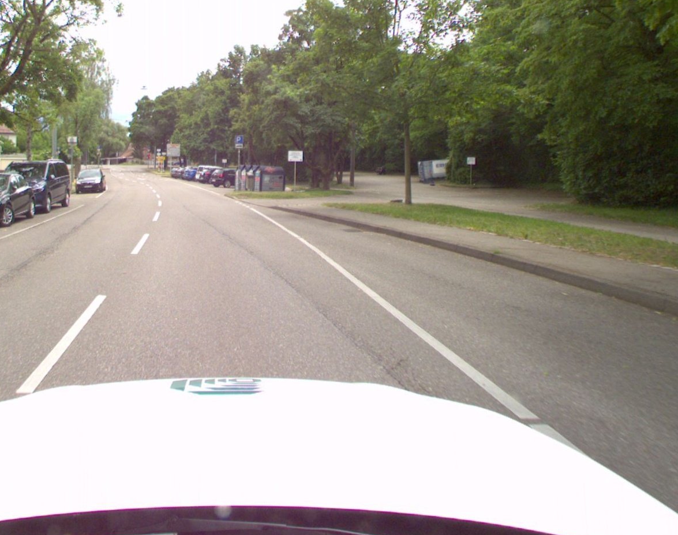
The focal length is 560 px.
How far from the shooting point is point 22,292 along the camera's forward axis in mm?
6493

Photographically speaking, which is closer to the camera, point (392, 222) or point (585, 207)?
point (392, 222)

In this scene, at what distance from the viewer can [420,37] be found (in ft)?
58.2

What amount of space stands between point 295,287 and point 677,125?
17632 millimetres

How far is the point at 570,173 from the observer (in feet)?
77.4

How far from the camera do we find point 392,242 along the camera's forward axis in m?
11.6

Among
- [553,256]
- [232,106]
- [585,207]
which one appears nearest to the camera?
[553,256]

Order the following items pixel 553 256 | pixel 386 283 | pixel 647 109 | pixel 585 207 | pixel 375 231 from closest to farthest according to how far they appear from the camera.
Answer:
pixel 386 283 → pixel 553 256 → pixel 375 231 → pixel 647 109 → pixel 585 207

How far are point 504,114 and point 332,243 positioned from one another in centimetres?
3253

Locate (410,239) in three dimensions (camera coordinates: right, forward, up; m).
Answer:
(1.31, 12.14, 0.61)

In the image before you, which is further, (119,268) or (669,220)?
(669,220)

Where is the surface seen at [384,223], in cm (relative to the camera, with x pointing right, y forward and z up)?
(94, 1395, 107)

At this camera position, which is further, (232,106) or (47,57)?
(232,106)

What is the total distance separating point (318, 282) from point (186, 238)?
4.98 meters

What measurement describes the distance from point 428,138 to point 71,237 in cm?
4579

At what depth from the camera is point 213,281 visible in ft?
24.9

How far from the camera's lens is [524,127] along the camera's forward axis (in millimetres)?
37519

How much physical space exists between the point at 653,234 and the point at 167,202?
16.4 metres

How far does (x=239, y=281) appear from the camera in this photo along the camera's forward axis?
7636 mm

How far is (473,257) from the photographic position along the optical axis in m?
10.1

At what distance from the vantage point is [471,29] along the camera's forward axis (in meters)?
16.1

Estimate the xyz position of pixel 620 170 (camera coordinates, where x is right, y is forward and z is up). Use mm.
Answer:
(9142, 21412, 3428)

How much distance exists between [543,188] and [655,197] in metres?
19.6
